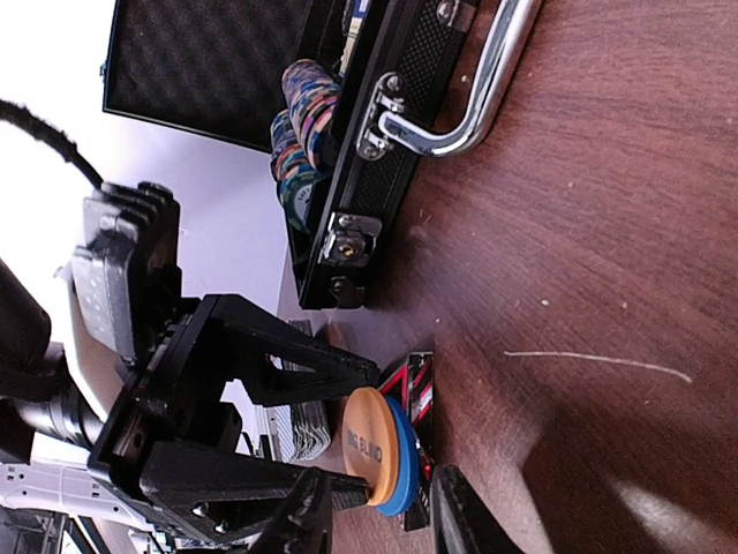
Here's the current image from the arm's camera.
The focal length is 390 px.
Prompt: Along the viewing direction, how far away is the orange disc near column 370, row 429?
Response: About 139mm

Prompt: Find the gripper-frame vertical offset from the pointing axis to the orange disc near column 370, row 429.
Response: 21mm down

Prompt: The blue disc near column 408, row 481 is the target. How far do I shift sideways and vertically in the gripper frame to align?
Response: 10mm to the right / 23mm down

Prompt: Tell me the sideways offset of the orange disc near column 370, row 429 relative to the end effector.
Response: 3mm to the left

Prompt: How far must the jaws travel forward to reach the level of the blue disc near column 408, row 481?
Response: About 18mm

